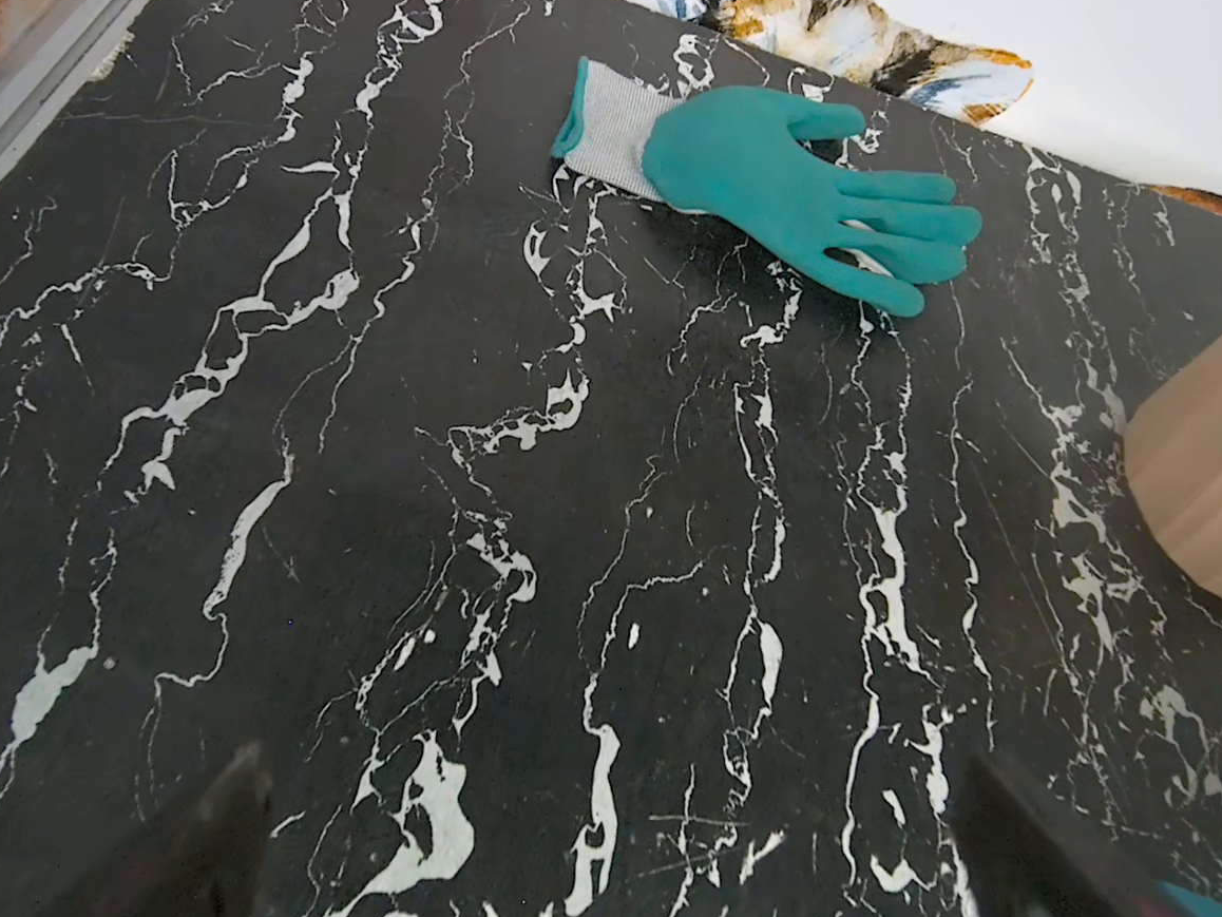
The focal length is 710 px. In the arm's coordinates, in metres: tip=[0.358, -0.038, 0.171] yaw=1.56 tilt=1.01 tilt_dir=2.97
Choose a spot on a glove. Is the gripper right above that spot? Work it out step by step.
Glove: at (710, 153)
Spot straight below the gripper: (501, 816)
Offset right in the image ≈ 0.078 m
Offset up in the image ≈ 0.271 m
Image right, in the arm's axes = (cos(yaw), sin(yaw)) = (cos(1.56), sin(1.56)) = (0.011, 1.000)
Image up, in the arm's axes = (-sin(yaw), cos(yaw)) = (-1.000, 0.011)
Move = offset right * image right + offset up * image up = 0.078 * (0.011, 1.000) + 0.271 * (-1.000, 0.011) = (-0.270, 0.081) m
New position = tip + move = (0.358, -0.038) + (-0.270, 0.081) = (0.088, 0.043) m
Length of the move = sqrt((-0.270)^2 + 0.081^2) = 0.282 m
Lined up (within 0.02 m)? 0.282 >= 0.02, so no
